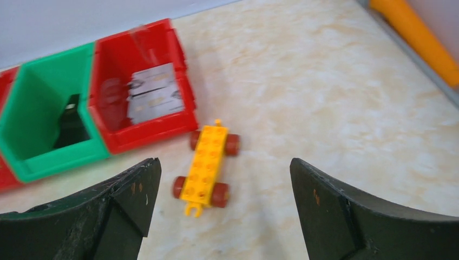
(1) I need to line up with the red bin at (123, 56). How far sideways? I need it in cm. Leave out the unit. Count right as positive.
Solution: -16.7
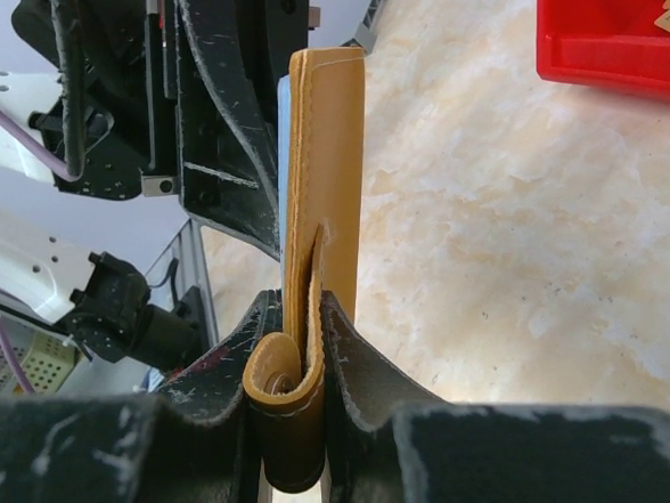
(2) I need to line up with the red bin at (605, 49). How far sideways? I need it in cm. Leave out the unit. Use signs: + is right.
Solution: 17.0
